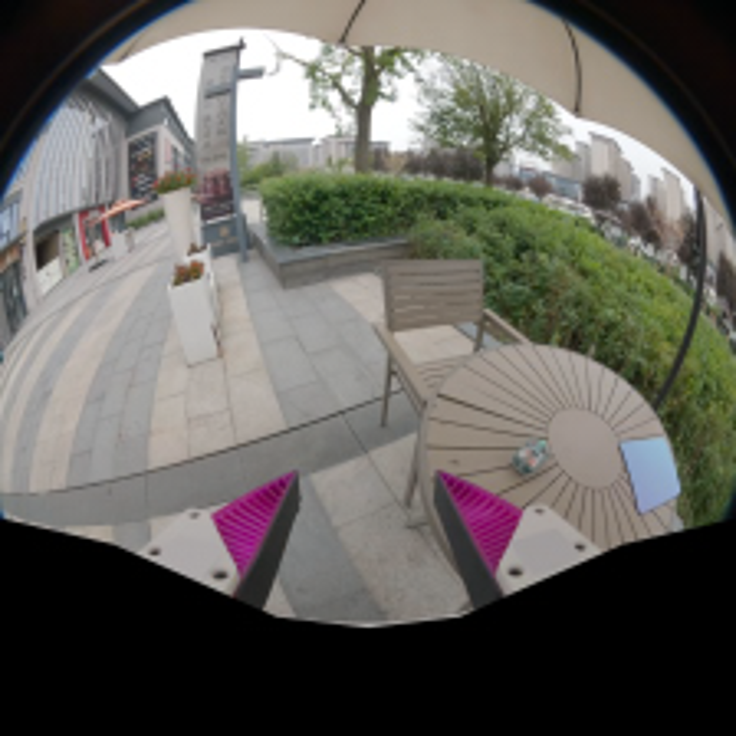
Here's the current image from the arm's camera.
the round wooden slatted table at pixel (543, 428) depth: 55 cm.
camera range to the green hedge at pixel (494, 238): 239 cm.
nearer to lens (the spot at (464, 225) / the wooden chair at pixel (435, 313)): The wooden chair at pixel (435, 313).
the spot at (313, 149) depth from viewpoint: 426 cm.
the spot at (471, 202) distance from viewpoint: 334 cm.
distance camera to the spot at (330, 553): 108 cm.
